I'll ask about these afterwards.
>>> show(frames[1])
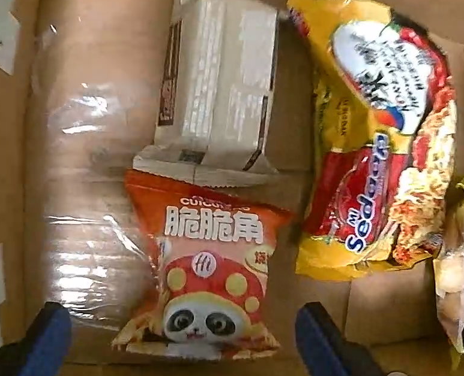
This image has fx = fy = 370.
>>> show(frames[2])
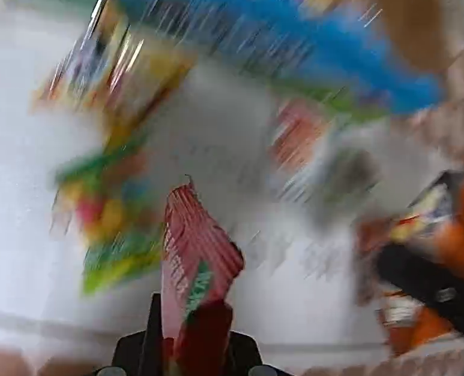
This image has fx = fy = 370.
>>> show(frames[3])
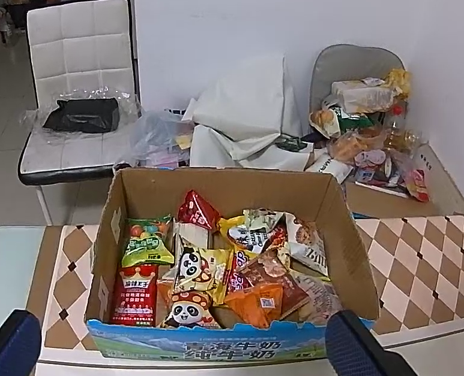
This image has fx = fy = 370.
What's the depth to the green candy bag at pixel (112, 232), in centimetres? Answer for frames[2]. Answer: 23.7 centimeters
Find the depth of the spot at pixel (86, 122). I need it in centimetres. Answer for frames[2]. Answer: 22.8 centimeters
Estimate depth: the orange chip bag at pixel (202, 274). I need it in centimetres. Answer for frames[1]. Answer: 15.4 centimeters
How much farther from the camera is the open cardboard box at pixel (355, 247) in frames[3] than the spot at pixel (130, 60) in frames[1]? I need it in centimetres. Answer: 28.4 centimeters
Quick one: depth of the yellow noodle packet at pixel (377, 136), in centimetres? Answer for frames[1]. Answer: 17.5 centimeters
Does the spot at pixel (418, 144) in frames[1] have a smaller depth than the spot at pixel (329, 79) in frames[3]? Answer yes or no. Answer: yes
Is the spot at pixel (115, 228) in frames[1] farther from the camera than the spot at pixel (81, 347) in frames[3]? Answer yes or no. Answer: no
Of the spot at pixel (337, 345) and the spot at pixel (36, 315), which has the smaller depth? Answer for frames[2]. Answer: the spot at pixel (36, 315)
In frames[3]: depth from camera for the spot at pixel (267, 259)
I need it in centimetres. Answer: 48.6 centimeters
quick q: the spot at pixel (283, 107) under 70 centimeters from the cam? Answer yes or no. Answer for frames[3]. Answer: no
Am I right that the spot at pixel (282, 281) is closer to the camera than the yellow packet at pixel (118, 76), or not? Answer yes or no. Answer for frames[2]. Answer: no
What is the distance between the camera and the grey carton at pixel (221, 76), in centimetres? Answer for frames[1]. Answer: 16.8 centimeters
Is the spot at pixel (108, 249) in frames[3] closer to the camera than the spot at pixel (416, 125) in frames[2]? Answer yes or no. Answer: no
